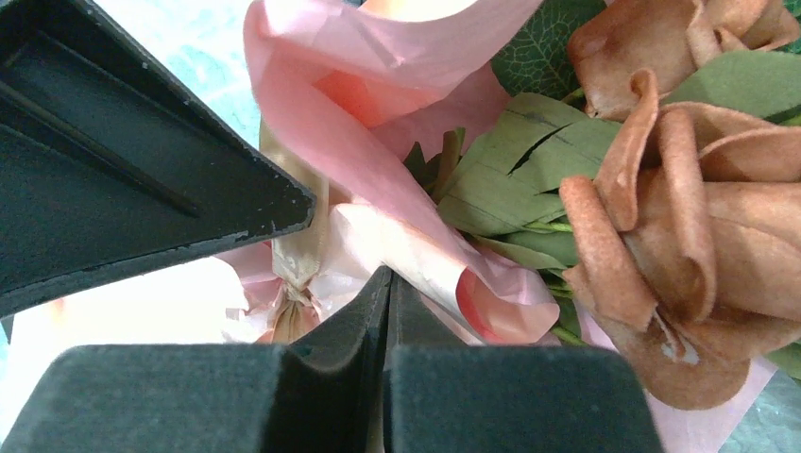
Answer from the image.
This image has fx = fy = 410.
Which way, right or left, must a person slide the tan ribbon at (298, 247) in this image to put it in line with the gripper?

right

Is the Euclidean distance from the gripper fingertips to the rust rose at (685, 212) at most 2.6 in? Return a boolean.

False

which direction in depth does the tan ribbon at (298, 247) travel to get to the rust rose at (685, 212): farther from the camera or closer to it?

closer

